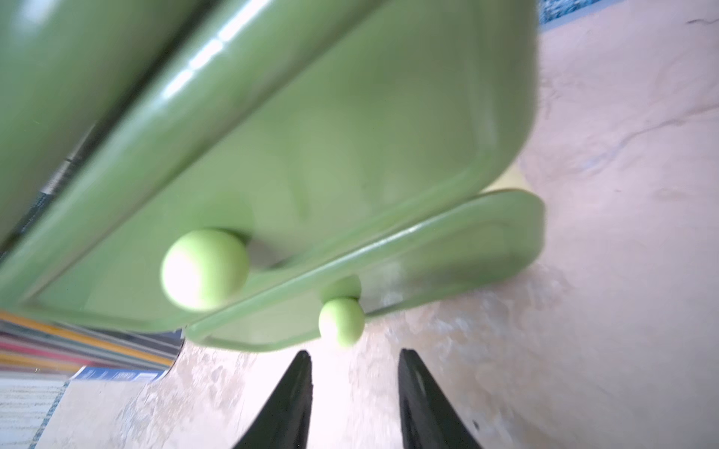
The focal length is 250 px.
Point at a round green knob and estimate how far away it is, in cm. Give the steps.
Location: (340, 314)
Edges: (318, 322), (364, 322)
Size in the image = 364 - 318 = 46 px
Real size ~ 2.4 cm
Distance = focal length * real size / size in the image = 250 * 2.4 / 46 = 13.0 cm
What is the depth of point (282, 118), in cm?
4.8
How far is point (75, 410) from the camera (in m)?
0.356
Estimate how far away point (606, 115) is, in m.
0.147
